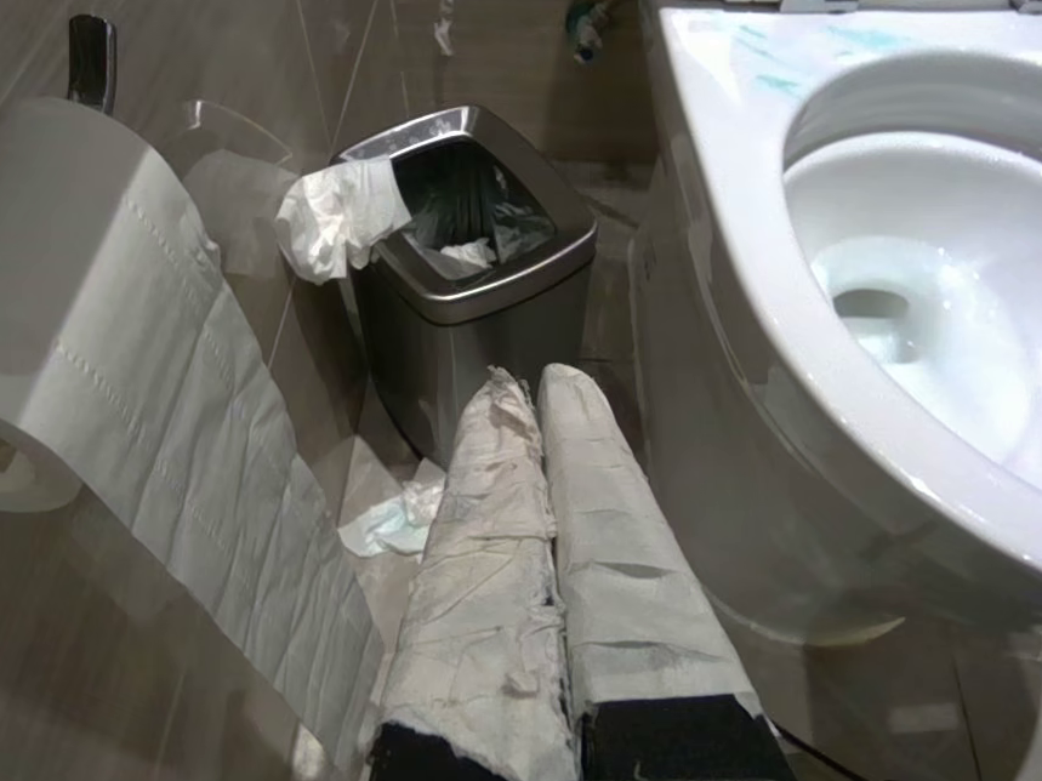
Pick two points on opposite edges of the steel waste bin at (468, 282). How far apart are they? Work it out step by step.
Real size ~ 21.4 cm
Opposite edges: (354, 295), (590, 269)
Size in pixels = sqrt((590 - 354)**2 + (295 - 269)**2) = 237 px
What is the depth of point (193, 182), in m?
0.473
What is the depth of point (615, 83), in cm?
107.8
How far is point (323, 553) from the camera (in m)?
0.441
